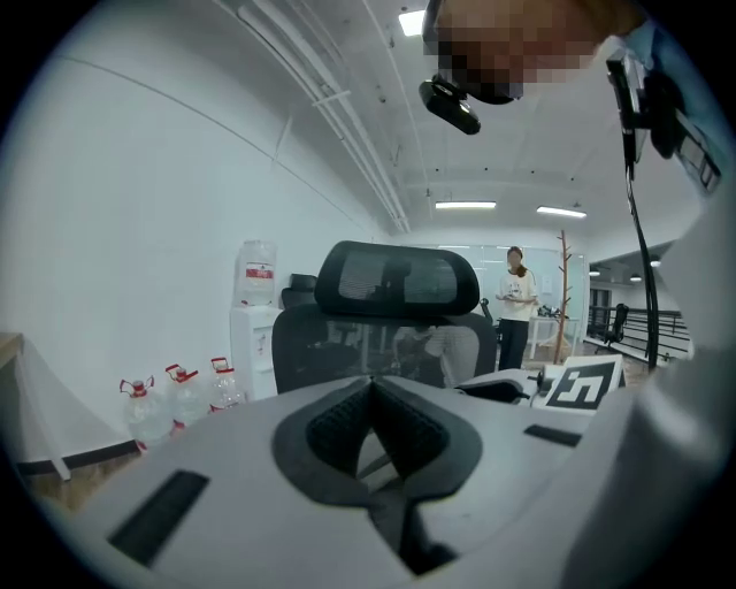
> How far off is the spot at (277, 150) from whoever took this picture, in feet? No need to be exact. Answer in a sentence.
That's 4 ft.
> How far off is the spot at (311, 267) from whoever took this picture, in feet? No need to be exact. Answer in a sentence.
That's 6 ft.
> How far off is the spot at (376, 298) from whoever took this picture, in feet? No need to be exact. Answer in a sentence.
That's 1 ft.
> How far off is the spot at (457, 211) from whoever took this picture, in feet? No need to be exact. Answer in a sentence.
That's 12 ft.
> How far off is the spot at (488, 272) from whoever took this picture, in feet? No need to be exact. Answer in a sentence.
That's 11 ft.
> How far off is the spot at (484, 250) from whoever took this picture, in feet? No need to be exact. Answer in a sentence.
That's 12 ft.
